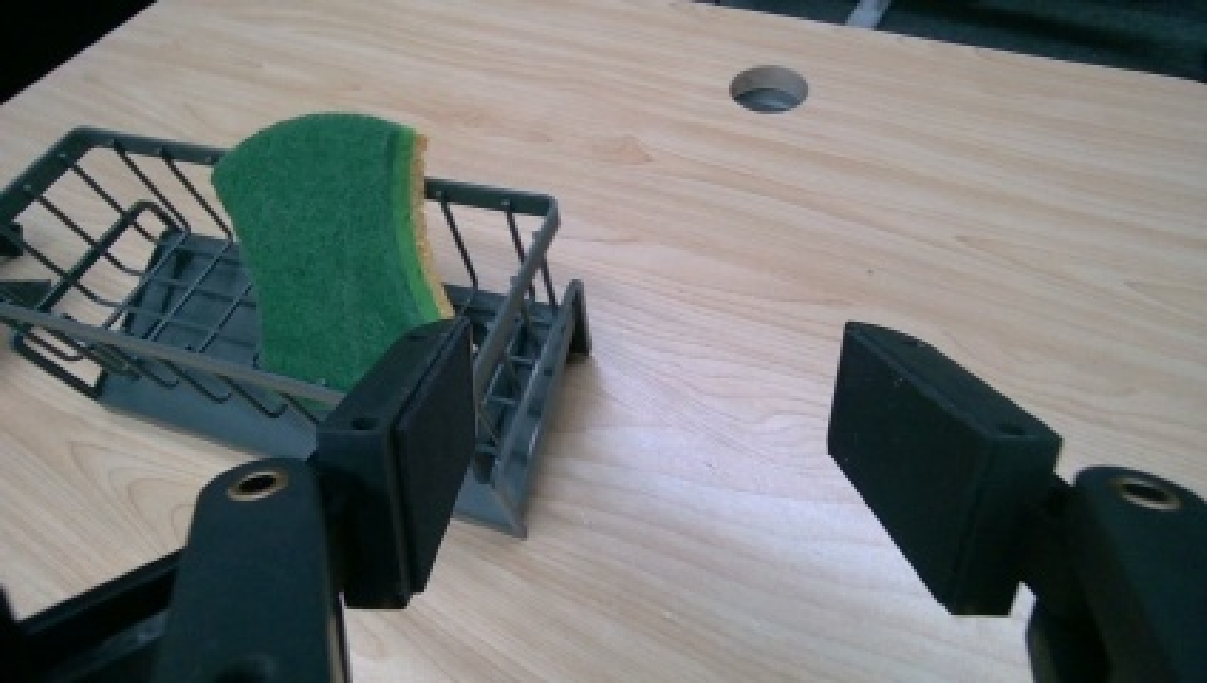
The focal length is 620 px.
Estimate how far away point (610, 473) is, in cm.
26.7
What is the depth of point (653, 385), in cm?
28.9
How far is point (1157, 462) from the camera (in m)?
0.248
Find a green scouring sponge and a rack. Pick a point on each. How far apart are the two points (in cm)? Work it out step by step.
Green scouring sponge: pixel (317, 180), depth ~ 20.7 cm
Rack: pixel (149, 348), depth ~ 20.7 cm
Difference across the image ~ 8.0 cm
Depth difference = 20.7 - 20.7 = 0.0 cm
Distance = sqrt(difference across the image**2 + depth difference**2) = sqrt(8.0**2 + 0.0**2) = 8.0 cm
